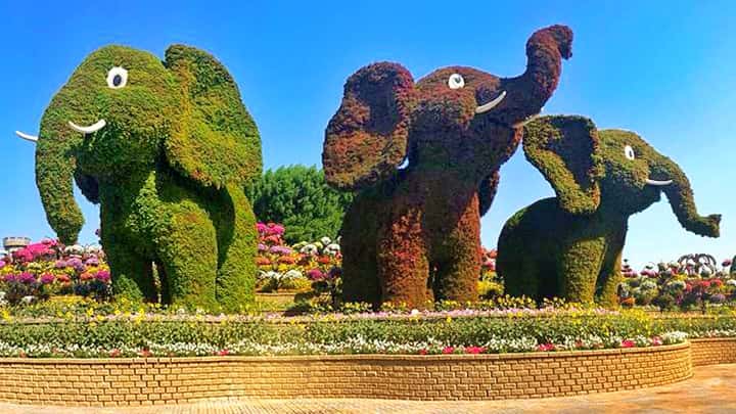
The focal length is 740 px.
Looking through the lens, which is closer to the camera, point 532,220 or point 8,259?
point 532,220

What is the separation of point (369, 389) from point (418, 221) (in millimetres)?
3967

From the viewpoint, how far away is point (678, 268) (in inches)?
1170

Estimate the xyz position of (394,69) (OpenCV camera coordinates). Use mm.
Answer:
(501, -2653, 14219)

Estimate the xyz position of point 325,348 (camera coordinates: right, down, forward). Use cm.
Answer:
(-63, 211, 1107)

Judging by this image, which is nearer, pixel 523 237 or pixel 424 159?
pixel 424 159

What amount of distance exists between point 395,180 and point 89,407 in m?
6.97

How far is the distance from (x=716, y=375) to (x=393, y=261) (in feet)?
19.5

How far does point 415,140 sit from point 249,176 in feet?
10.5

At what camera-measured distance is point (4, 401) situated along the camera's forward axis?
1002 centimetres

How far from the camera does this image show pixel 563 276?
15.8 meters

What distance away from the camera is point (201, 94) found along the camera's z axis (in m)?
13.7

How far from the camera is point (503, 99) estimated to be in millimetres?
14008

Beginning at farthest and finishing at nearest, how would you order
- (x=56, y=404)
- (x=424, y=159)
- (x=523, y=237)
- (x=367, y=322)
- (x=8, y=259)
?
(x=8, y=259) → (x=523, y=237) → (x=424, y=159) → (x=367, y=322) → (x=56, y=404)

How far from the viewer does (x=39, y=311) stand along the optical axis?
1248 centimetres

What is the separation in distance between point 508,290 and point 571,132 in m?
3.78

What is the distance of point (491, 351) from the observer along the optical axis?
34.9 ft

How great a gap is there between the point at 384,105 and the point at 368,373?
18.6ft

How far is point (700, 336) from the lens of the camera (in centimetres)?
1532

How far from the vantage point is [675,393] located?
413 inches

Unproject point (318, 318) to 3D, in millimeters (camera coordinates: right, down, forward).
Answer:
(-799, 1796, 11922)

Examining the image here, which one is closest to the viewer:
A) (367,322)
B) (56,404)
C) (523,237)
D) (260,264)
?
(56,404)
